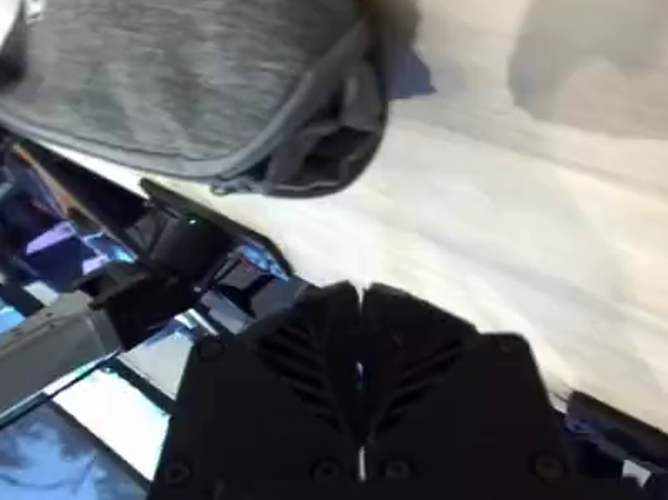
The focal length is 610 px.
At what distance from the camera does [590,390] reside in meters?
0.42

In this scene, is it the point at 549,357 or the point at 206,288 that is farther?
the point at 206,288

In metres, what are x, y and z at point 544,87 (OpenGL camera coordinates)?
(0.073, 0.056, -0.209)

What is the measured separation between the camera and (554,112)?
21.6cm

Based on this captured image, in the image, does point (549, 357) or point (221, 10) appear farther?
point (549, 357)

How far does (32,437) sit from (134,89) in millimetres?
3294

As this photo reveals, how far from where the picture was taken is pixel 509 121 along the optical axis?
234 mm

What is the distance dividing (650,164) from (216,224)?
1.556 feet

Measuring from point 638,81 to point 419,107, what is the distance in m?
0.10

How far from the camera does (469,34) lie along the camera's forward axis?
210 mm

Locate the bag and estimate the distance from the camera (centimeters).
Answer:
(183, 66), 22.6 centimeters

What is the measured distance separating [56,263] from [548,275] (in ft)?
7.57

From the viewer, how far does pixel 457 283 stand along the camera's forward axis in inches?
15.66

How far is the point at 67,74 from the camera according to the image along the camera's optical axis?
26.6 centimetres

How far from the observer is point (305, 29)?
20.3cm

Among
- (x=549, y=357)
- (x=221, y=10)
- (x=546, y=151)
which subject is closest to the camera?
(x=221, y=10)

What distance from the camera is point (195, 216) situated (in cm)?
63.6

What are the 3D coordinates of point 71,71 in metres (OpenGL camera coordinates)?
(-0.111, 0.076, -0.264)
